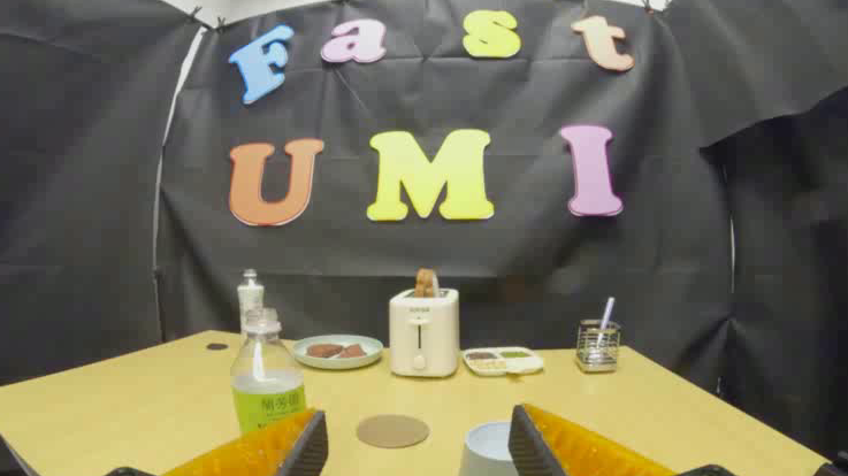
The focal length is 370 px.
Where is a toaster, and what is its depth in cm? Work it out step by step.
Pixel: (425, 331)
Endpoints: (389, 332), (458, 332)
Size in pixels = 458 − 389 = 69 px
True size ≈ 12.8 cm
Depth = focal length × true size ÷ size in pixels = 370 × 12.8 ÷ 69 = 68.6 cm
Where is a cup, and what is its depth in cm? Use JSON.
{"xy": [490, 474], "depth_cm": 23.6}
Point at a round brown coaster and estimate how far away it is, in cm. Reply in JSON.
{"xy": [391, 430], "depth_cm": 43.6}
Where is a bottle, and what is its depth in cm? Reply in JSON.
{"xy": [266, 373], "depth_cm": 25.8}
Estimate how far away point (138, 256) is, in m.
0.937
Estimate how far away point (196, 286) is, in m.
1.020
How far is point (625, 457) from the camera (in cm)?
9.1
